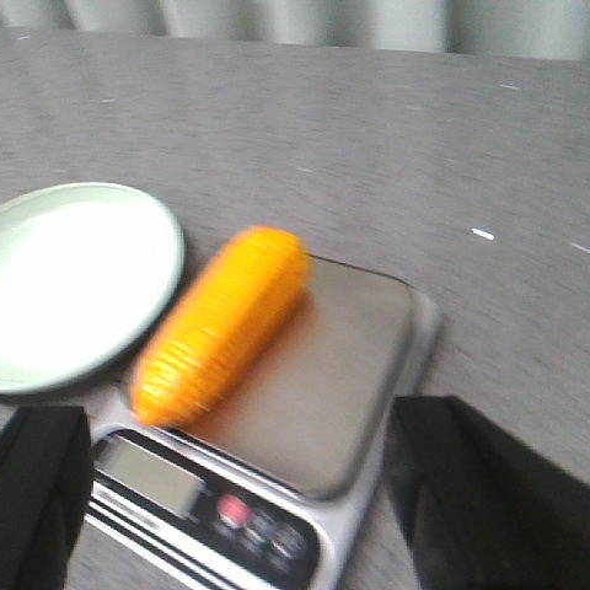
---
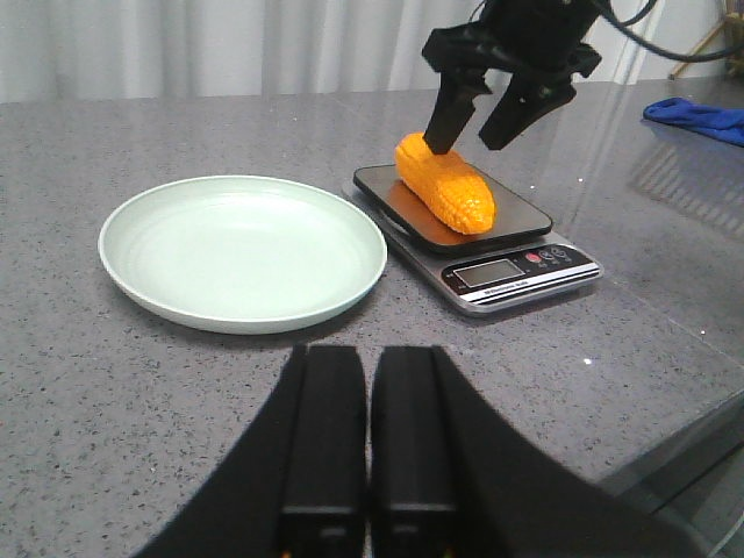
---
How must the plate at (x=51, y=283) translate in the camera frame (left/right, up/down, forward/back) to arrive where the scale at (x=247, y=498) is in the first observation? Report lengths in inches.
right: 5.6 in / down: 4.2 in / back: 6.2 in
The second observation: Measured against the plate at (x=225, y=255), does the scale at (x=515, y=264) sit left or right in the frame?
right
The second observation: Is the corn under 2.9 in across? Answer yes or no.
yes
